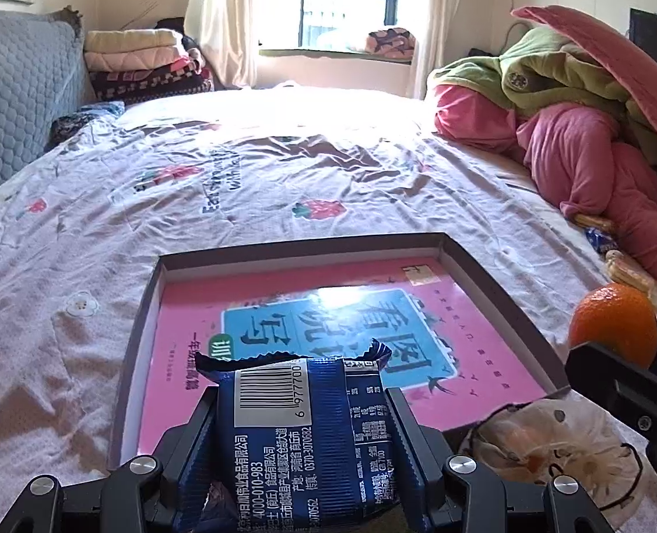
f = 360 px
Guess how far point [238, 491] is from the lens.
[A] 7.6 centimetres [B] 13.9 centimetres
A
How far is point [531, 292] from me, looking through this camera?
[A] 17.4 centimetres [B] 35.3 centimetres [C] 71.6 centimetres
B
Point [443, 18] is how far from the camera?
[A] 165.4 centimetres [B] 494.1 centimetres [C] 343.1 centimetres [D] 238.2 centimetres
D
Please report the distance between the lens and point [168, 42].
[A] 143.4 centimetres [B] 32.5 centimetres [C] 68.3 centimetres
A
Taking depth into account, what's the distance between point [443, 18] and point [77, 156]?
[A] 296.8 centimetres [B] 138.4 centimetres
A
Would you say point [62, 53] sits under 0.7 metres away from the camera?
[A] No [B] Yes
A
